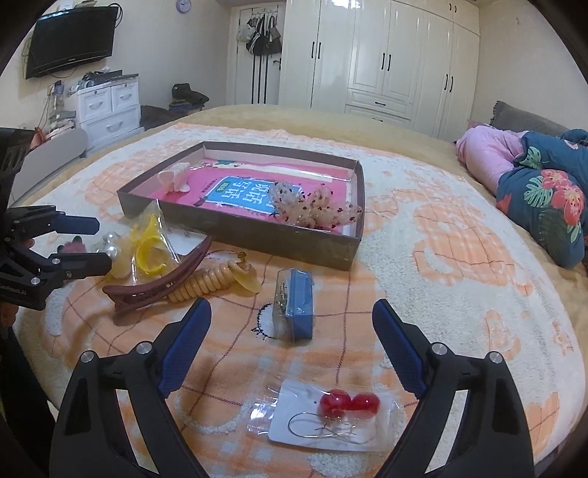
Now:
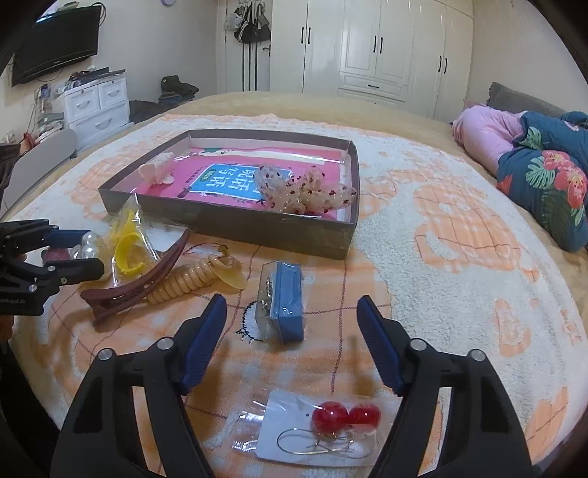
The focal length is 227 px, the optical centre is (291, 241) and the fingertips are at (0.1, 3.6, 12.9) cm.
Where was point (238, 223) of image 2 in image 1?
[253, 234]
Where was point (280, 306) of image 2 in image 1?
[295, 306]
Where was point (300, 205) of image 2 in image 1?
[310, 220]
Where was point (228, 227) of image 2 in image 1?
[243, 237]
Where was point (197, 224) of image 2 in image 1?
[215, 232]
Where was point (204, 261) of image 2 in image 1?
[224, 266]
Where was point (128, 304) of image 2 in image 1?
[149, 301]
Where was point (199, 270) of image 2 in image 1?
[219, 274]
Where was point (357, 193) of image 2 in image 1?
[362, 211]
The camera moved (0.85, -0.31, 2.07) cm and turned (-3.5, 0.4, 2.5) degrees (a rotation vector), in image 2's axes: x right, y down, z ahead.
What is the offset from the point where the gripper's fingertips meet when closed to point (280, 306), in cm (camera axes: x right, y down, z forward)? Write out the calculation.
Match in image 1: (295, 306)
Lens distortion: small
Without the rotation = (295, 306) rotated by (3.5, -0.4, -2.5) degrees = (296, 291)
Disparity in x = 296 - 280 = 16 px
Pixels from centre = 296 - 291 = 5 px
Depth = (focal length × move right - pixels from centre × move ahead) / disparity = (227 × 0.85 - 5 × 2.07) / 16 = (192.95 - 10.35) / 16 = 182.6 / 16 = 11.4 cm
Right of the camera = (x - centre x) × depth / focal length = (280 - 291) × 11.4 / 227 = -0.6 cm
Down from the camera = (y - centre y) × depth / focal length = (306 - 241) × 11.4 / 227 = 3.3 cm
From the fingertips = (right, down, depth) - fingertips = (-0.6, 3.3, 11.4) - (0.1, 3.6, 12.9) = (-0.7, -0.3, -1.5) cm
Between the fingers? yes
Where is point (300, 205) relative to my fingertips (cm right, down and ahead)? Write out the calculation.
Match in image 1: (310, 220)
Lens distortion: small
Without the rotation = (310, 220) rotated by (3.5, -0.4, -2.5) degrees = (307, 205)
Disparity in x = 307 - 300 = 7 px, too small to triangulate
Depth by eye ≈ 19.0 cm
Right of the camera = (x - centre x) × depth / focal length = (300 - 291) × 19.0 / 227 = 0.8 cm
Down from the camera = (y - centre y) × depth / focal length = (205 - 241) × 19.0 / 227 = -3.0 cm
From the fingertips = (right, down, depth) - fingertips = (0.8, -3.0, 19.0) - (0.1, 3.6, 12.9) = (0.7, -6.6, 6.1) cm
Between the fingers? no
